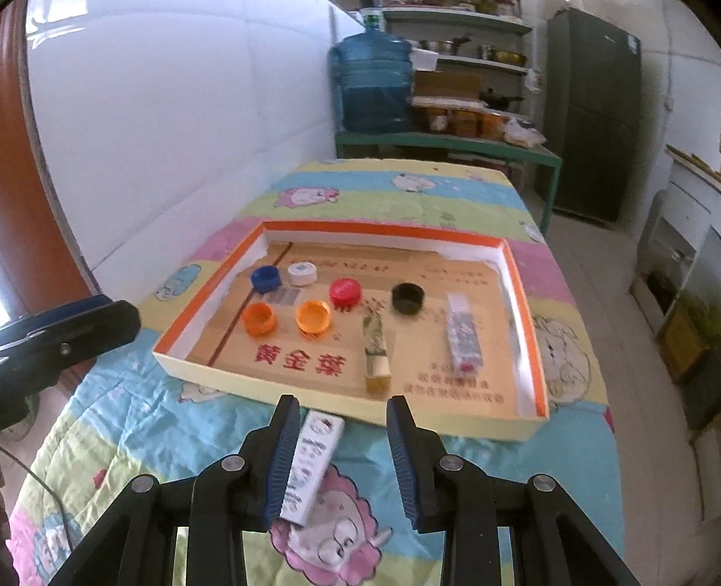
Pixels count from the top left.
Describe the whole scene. A table covered with a colorful cartoon-animal cloth stands in a room with a white wall on the left. On it is a shallow cardboard lid with an orange rim, holding round colored caps and a couple of slim items, and a white patterned pack lies in front of it between the black gripper fingers. Behind are a green table with a large blue water jug, shelves with pots, and a tall dark cabinet or fridge.
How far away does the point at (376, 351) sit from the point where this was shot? 0.224 metres
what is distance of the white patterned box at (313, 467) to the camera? 0.165 metres
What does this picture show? A gripper is held over a table with a colorful cartoon-print tablecloth, where a shallow cardboard box lid holds several round caps and a few small items.
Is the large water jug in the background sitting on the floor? No, it's on a green table.
